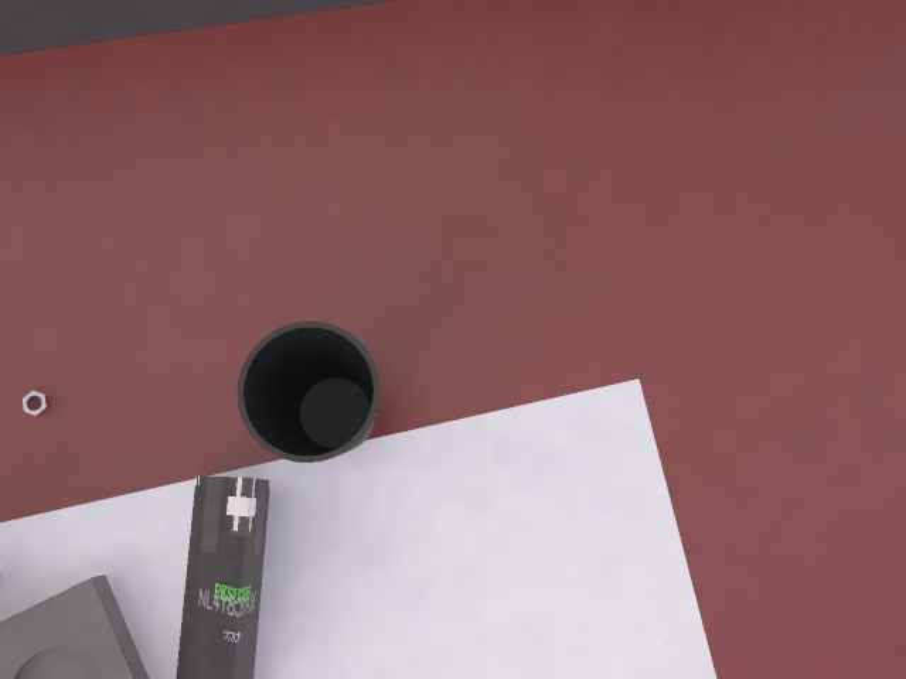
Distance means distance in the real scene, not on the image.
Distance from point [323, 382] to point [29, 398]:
0.170 m
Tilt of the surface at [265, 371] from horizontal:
85 deg
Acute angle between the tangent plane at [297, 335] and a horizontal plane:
84 deg
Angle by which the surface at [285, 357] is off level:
85 deg
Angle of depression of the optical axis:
80 deg
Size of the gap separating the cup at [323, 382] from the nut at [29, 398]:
0.142 m
